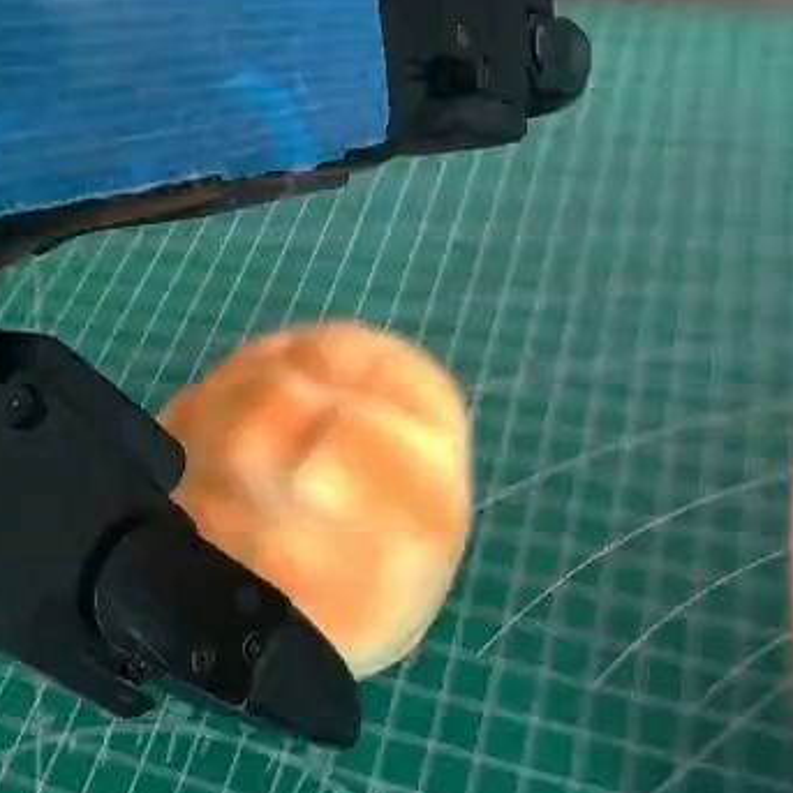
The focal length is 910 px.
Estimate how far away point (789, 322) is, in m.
0.234
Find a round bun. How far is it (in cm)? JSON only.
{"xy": [327, 438], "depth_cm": 17.5}
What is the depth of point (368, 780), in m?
0.182
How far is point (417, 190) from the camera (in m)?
0.281
